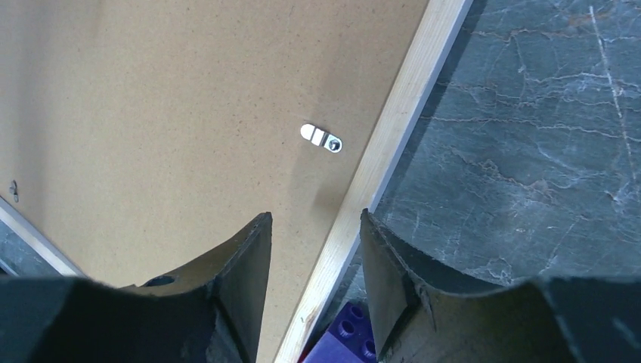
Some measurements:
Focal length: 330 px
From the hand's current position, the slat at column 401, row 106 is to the right.
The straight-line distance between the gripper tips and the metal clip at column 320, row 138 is 46 mm.
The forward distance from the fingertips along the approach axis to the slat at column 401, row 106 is 40 mm.
